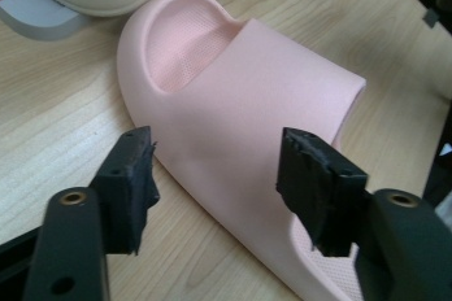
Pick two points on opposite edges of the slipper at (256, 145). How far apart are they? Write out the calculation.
Real size ≈ 10.5 cm
Endpoints: (202, 204), (333, 64)
Apparent size = √((333 - 202)² + (204 - 64)²) = 192 px
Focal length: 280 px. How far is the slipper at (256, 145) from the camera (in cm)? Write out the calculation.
Depth = focal length × real size / apparent size = 280 × 10.5 / 192 = 15.3 cm
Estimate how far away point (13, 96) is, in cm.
15.6
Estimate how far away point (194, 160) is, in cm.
15.2
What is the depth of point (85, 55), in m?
0.181
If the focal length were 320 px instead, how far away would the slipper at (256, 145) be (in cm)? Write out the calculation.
Depth = focal length × real size / apparent size = 320 × 10.5 / 192 = 17.5 cm
